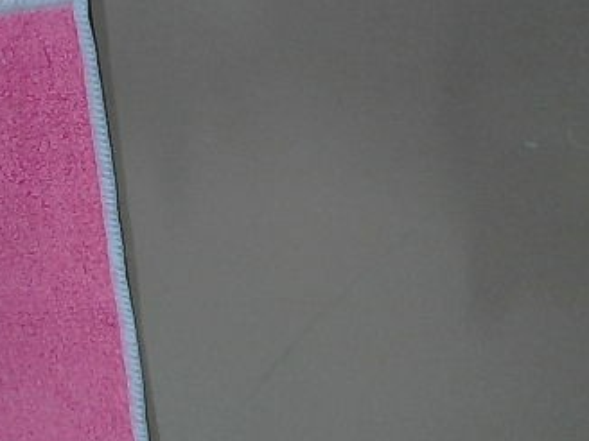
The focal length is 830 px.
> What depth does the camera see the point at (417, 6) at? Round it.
9 in.
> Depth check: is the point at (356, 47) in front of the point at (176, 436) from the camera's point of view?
Yes.
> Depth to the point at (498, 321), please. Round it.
10 in.
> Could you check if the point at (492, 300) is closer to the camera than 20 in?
Yes.
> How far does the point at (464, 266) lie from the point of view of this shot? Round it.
10 in.
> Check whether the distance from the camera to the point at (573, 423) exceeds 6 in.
Yes.
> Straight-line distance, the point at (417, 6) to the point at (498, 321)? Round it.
4 in.
